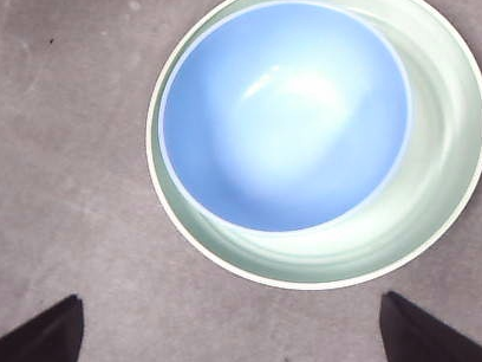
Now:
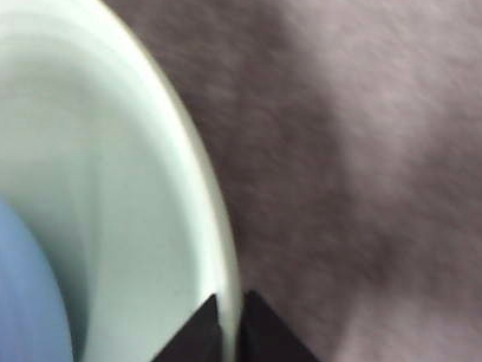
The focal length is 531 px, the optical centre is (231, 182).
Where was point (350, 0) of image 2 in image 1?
out of view
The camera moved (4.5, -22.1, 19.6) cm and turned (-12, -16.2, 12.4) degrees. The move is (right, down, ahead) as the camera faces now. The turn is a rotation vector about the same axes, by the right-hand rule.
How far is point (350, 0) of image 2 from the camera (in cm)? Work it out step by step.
Match in image 1: out of view, so can't triangulate
Depth ≈ 13.5 cm
